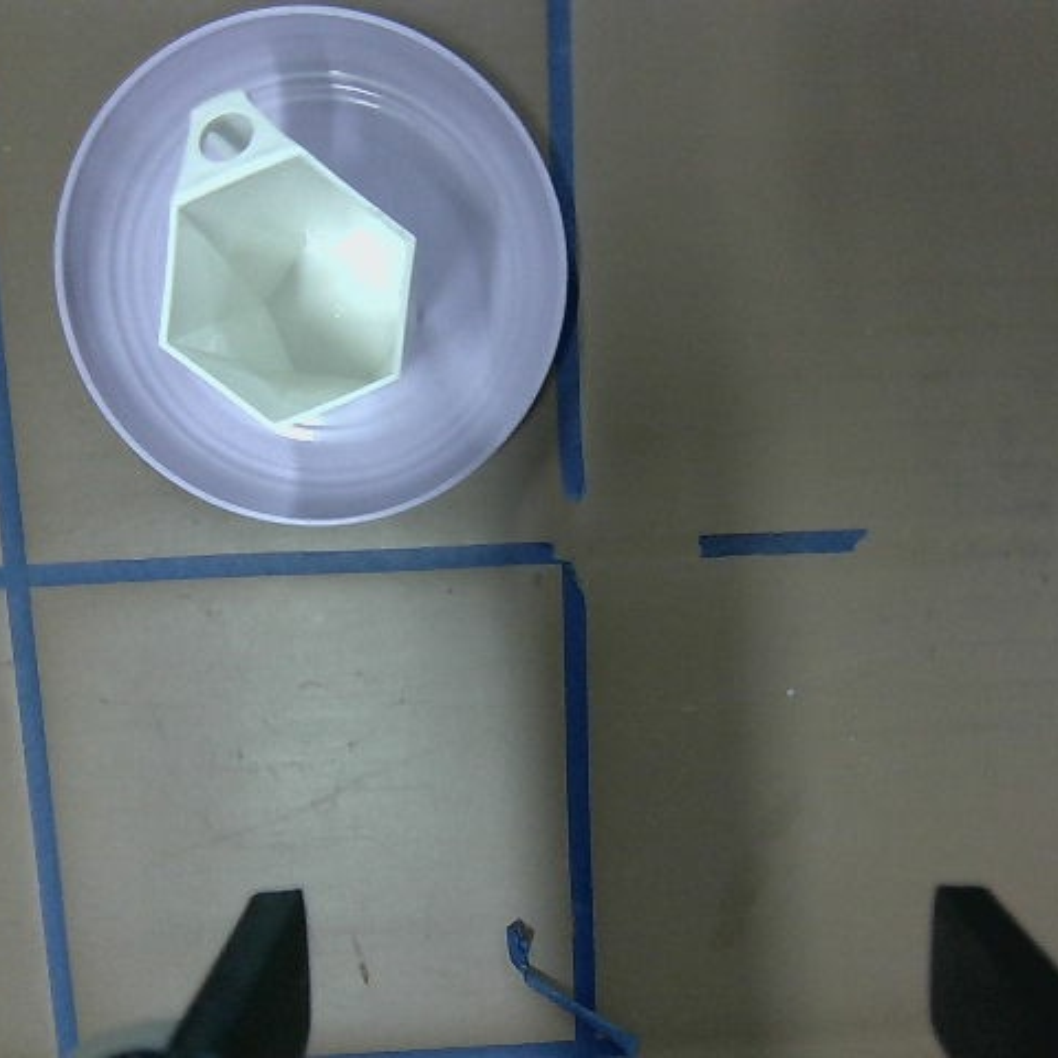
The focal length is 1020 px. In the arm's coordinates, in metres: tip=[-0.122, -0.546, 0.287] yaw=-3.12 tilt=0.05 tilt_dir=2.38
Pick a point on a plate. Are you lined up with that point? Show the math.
Plate: pixel (355, 87)
Where the gripper would land: (551, 570)
Error right in the picture ≈ -0.077 m
Error up in the picture ≈ 0.201 m
Picture right, in the arm's axes = (cos(yaw), sin(yaw)) = (cos(-3.12), sin(-3.12)) = (-1.000, -0.022)
Picture up, in the arm's axes = (-sin(yaw), cos(yaw)) = (0.022, -1.000)
Move = error right × picture right + error up × picture up = -0.077 × (-1.000, -0.022) + 0.201 × (0.022, -1.000) = (0.081, -0.199) m
Goal = tip + move = (-0.122, -0.546) + (0.081, -0.199) = (-0.041, -0.745) m
Length of the move = √(0.081² + (-0.199)²) = 0.215 m
Lined up (within 0.02 m)? 0.215 ≥ 0.02, so no
